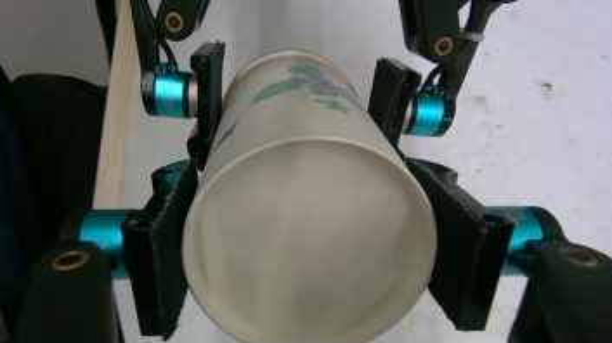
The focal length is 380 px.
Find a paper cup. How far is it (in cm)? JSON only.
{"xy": [309, 229], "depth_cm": 7.9}
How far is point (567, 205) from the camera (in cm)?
21.3
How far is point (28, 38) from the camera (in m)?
0.959
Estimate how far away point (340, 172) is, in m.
0.073
